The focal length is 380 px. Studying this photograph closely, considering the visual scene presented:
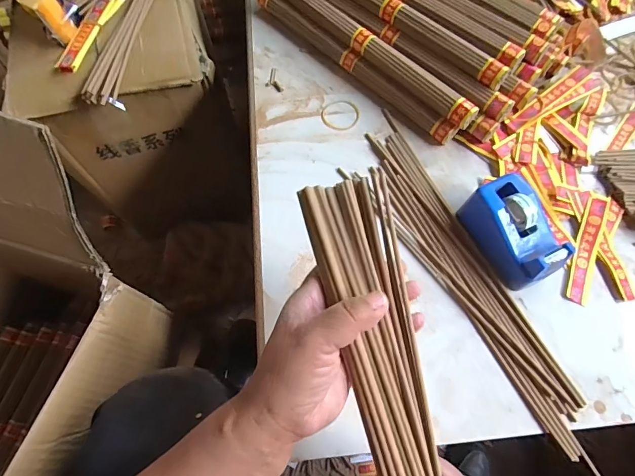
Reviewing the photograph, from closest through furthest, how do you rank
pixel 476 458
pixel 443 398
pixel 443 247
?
pixel 443 398
pixel 443 247
pixel 476 458

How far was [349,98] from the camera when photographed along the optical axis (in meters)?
0.463

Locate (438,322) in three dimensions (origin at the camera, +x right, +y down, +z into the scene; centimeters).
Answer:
(11.4, 7.9, 35.6)

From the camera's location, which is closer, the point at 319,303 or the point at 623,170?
the point at 319,303

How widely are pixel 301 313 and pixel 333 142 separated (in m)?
0.256

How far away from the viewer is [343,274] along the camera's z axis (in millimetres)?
250

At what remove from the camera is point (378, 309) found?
0.226 m

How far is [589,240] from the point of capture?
38.9cm

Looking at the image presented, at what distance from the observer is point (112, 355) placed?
37.8 cm

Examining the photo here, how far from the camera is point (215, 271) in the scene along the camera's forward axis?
0.751 m

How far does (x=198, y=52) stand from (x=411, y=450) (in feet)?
1.805

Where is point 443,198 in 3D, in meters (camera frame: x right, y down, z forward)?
(0.136, -0.042, 0.410)

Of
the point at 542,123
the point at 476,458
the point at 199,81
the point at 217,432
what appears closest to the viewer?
the point at 217,432

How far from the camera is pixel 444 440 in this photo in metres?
0.318

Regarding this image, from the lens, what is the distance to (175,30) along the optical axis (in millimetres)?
547

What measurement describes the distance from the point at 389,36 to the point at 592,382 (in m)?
0.416

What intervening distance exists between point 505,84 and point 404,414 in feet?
1.208

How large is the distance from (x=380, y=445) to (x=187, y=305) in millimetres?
575

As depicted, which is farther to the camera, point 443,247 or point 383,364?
point 443,247

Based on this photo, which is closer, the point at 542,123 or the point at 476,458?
the point at 542,123

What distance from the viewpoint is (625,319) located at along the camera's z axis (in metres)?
0.361

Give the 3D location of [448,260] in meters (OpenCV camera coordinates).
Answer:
(0.131, 0.023, 0.380)

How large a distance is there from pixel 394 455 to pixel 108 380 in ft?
0.954
